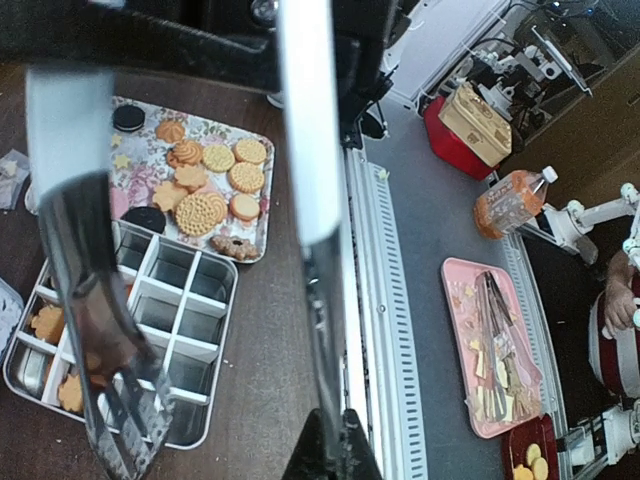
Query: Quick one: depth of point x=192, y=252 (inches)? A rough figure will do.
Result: 12 in
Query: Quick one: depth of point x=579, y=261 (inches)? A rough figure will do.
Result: 36 in
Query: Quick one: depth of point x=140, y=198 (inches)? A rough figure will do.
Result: 14 in
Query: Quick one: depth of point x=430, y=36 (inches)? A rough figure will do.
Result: 26 in
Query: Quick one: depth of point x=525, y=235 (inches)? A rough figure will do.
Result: 31 in
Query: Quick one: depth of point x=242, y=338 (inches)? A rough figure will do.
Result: 14 in
